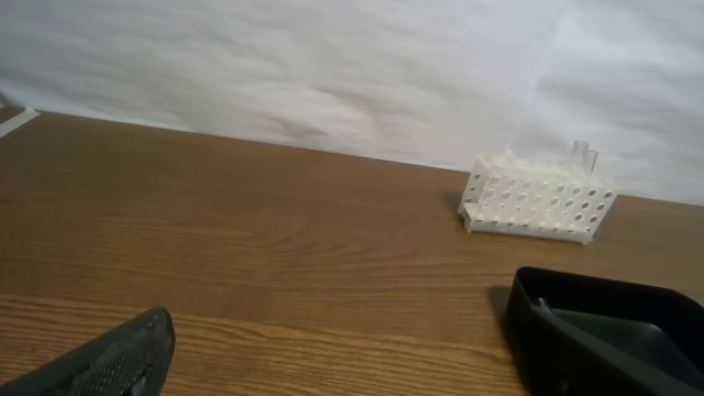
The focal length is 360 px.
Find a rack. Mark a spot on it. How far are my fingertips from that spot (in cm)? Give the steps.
Where the fingertips would meet: at (345, 330), depth ≈ 9.6 cm
Rack: at (536, 197), depth ≈ 45.9 cm
Forward = object depth − fingertip depth = 45.9 − 9.6 = 36.3 cm
Right of the fingertips ≈ 24.8 cm
Down from the fingertips ≈ -3.8 cm
Total distance = √(forward² + right² + down²) = √(36.3² + 24.8² + (-3.8)²) = 44.1 cm
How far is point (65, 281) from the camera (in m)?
0.313
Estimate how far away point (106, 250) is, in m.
0.352
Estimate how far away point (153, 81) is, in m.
0.589
